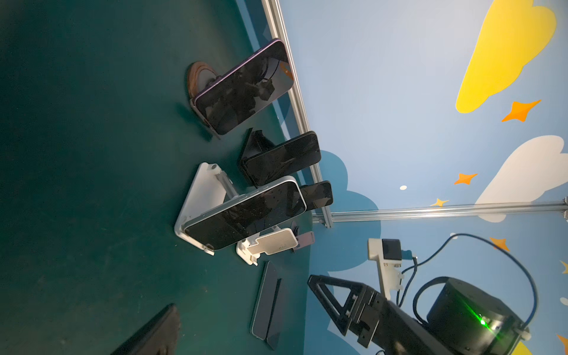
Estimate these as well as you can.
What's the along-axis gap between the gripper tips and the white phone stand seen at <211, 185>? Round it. 20 centimetres ahead.
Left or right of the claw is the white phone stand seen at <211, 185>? The white phone stand seen at <211, 185>? left.
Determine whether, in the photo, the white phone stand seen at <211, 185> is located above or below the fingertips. The white phone stand seen at <211, 185> appears above the fingertips in the photo.
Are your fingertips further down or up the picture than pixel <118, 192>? The fingertips are further down in the picture.
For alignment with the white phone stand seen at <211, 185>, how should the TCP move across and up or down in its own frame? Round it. Move the gripper 10 centimetres to the left and 4 centimetres down.
